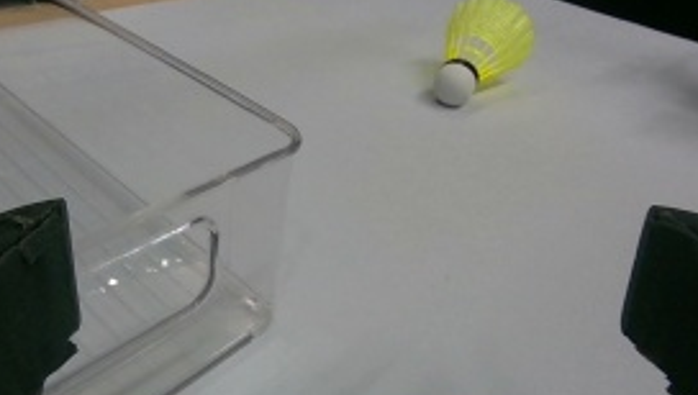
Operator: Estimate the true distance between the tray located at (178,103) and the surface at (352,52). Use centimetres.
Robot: approximately 25.6 cm
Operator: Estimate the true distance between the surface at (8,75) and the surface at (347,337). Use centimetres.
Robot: approximately 24.4 cm
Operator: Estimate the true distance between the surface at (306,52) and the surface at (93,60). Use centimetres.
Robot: approximately 21.3 cm
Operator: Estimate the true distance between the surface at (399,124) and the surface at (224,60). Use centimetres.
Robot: approximately 13.4 cm
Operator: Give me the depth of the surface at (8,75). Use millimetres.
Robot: approximately 298 mm
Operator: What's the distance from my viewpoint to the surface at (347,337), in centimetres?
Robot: approximately 20.7 cm
